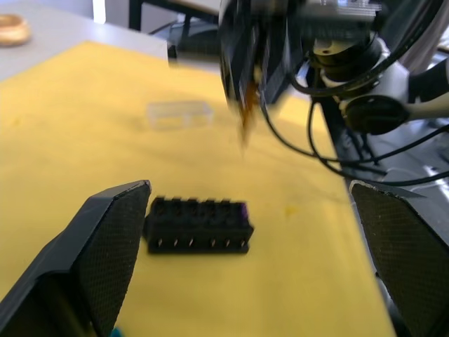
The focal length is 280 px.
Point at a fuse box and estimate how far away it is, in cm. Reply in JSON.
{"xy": [198, 225], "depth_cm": 22.8}
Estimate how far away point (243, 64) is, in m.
0.127
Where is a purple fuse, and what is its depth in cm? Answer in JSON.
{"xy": [243, 210], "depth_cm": 24.9}
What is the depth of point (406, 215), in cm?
7.1
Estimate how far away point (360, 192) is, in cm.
9.7
